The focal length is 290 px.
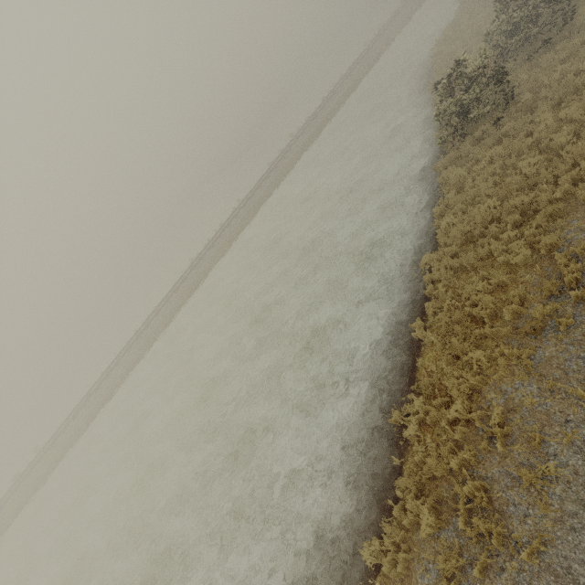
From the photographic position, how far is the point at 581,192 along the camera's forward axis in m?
8.37

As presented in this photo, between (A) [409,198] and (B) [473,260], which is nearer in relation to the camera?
(B) [473,260]

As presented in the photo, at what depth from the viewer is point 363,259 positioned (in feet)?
46.1

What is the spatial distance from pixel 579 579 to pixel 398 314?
7.00 meters

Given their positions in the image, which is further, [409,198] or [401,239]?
[409,198]

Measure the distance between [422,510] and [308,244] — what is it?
14785mm

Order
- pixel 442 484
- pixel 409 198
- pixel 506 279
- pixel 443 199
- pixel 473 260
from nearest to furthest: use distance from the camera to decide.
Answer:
pixel 442 484 → pixel 506 279 → pixel 473 260 → pixel 443 199 → pixel 409 198

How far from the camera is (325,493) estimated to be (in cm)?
853

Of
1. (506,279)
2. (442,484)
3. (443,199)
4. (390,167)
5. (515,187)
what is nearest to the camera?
(442,484)

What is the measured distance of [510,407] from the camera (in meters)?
6.58

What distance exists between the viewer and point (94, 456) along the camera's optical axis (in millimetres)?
21812

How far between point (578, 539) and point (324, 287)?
1128cm

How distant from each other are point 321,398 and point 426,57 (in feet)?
94.9

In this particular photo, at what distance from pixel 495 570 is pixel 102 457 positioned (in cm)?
2406

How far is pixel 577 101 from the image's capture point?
1015 cm

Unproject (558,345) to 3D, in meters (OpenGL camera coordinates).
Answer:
(6.06, -1.20, -6.68)

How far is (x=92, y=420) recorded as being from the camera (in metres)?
25.2

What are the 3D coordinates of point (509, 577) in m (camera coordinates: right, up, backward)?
(3.82, -5.02, -5.15)

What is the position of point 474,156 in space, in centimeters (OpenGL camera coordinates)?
(767, 571, -1230)

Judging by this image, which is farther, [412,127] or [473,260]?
[412,127]

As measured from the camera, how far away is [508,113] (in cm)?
1253
